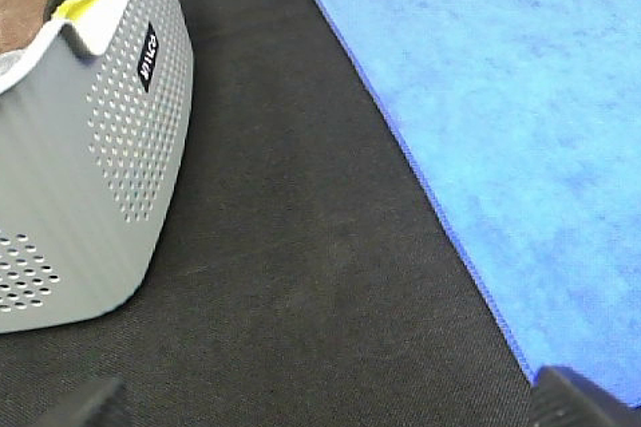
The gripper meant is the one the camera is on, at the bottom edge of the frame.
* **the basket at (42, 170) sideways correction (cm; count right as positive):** -14.3
